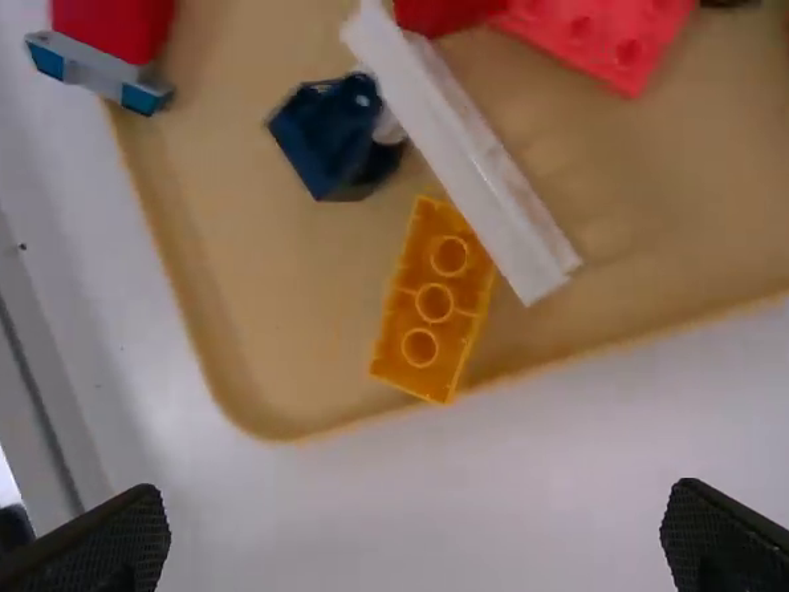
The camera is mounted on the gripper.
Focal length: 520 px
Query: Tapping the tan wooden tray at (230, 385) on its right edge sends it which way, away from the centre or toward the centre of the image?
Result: away from the centre
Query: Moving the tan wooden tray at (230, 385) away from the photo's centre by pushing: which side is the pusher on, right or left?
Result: right
